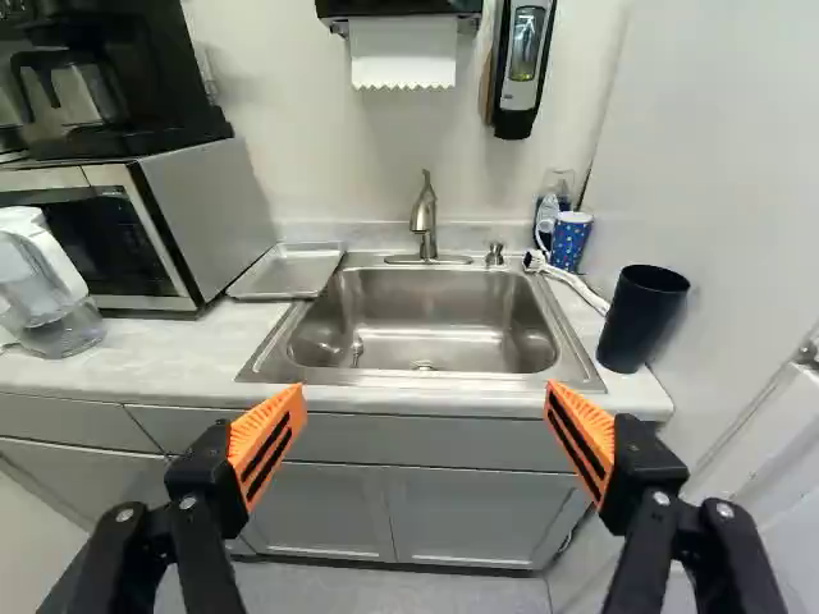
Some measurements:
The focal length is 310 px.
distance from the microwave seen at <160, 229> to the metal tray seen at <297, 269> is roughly 341 millimetres
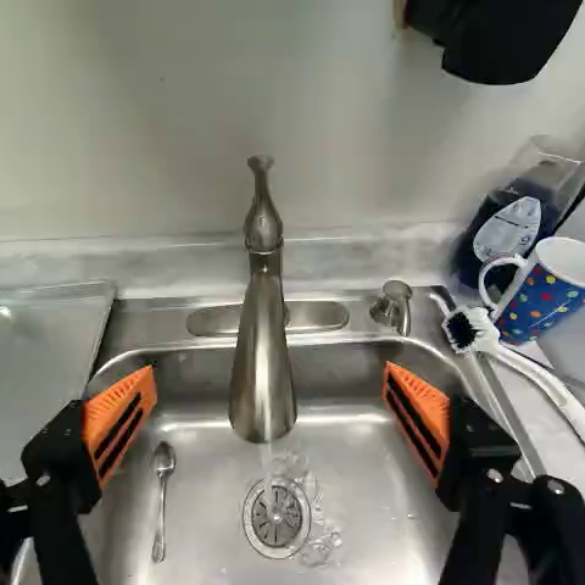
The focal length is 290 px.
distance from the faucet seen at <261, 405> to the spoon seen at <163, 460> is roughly 427 millimetres
